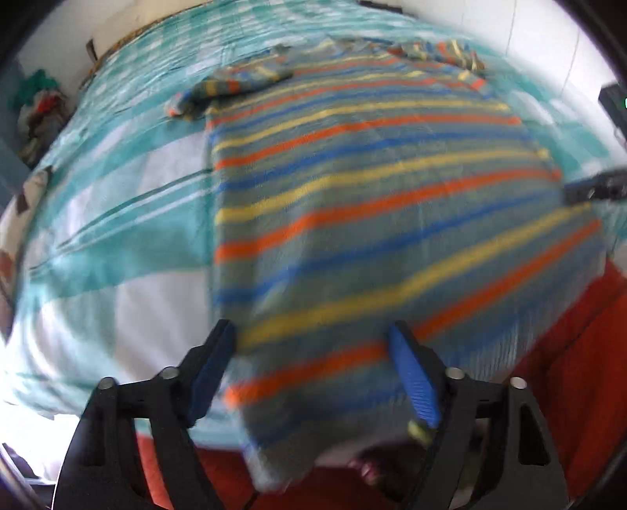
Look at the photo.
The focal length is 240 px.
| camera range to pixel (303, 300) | 5 inches. |
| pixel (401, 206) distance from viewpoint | 5 inches. |
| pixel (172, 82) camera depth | 13 inches. |
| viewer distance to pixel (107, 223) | 7 inches. |
